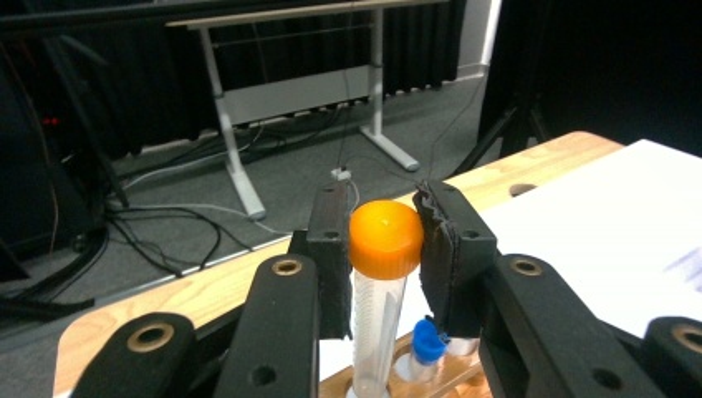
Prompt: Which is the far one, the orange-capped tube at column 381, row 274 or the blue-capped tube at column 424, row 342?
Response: The blue-capped tube is further away.

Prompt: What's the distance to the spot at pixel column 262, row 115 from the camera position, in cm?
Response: Its depth is about 161.9 centimeters.

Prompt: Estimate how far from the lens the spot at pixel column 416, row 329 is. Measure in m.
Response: It's 0.164 meters away.

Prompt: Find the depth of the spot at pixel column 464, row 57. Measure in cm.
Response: The depth is 256.0 centimeters.

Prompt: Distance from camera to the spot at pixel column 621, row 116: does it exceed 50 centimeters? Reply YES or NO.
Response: YES.

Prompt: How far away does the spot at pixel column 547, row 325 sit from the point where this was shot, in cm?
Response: Its depth is about 5.6 centimeters.

